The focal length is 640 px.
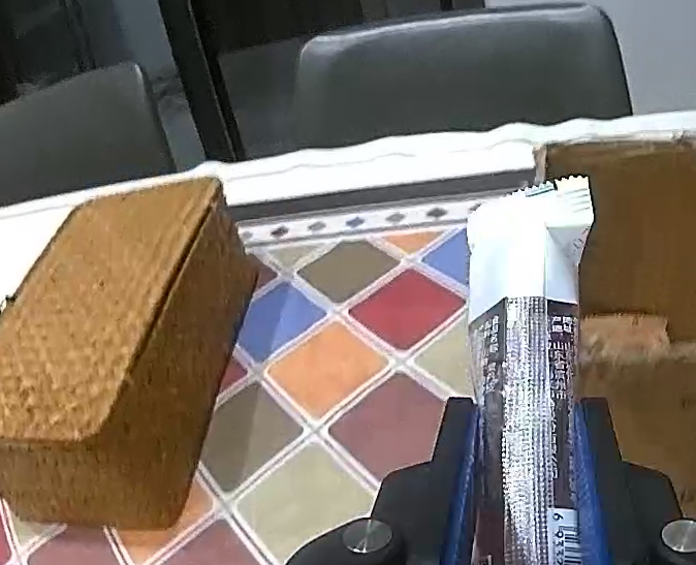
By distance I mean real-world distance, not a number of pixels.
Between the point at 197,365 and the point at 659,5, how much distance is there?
4.088 feet

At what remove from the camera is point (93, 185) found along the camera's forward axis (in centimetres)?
85.5

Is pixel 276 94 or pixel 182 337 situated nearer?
pixel 182 337

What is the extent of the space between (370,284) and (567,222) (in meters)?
0.36

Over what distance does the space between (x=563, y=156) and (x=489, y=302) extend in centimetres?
19.6

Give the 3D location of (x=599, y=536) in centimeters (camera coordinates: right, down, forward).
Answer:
(3.1, 3.4, 7.4)

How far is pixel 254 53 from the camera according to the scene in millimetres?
3283

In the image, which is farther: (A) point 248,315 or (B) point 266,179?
(B) point 266,179

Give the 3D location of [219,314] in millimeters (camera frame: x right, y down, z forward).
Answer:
(-95, 23, 459)

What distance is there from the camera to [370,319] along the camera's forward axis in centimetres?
46.0

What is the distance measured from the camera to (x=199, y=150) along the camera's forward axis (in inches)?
69.25

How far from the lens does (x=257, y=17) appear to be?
128.13 inches

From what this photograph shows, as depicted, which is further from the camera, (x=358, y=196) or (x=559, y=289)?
(x=358, y=196)

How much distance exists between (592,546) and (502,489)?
26 millimetres

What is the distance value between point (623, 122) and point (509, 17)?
0.17 meters

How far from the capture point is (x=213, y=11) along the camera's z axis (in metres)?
3.27

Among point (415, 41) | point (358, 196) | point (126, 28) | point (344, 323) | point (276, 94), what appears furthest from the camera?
point (276, 94)

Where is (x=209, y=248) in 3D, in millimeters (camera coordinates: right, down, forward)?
(-102, -23, 454)

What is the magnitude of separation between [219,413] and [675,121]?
512 millimetres

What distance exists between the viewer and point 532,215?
13.4cm

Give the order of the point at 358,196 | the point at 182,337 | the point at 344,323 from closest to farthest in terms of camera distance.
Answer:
the point at 182,337 < the point at 344,323 < the point at 358,196

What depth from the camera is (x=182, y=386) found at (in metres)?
0.40

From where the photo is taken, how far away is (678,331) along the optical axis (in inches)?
13.70
